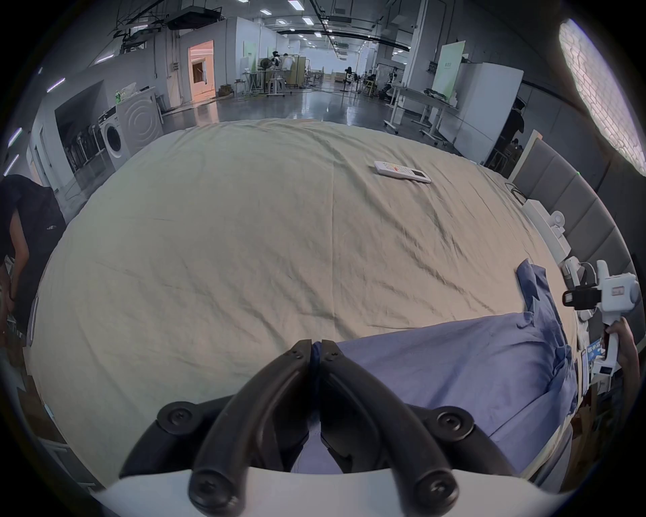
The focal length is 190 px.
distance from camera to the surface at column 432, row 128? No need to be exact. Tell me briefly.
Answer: I'd say 256 cm.
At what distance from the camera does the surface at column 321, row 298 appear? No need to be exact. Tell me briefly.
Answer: Around 21 cm.
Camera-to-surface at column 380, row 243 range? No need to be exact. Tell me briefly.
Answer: Roughly 27 cm.
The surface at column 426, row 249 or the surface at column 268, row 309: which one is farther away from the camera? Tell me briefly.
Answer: The surface at column 426, row 249 is the farther one.
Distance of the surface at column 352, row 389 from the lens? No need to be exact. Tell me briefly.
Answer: Looks like 6 cm.
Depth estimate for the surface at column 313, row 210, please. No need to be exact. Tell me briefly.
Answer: I'd say 30 cm.
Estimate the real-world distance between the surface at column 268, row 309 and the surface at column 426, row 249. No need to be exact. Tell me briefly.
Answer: Estimated: 25 cm.
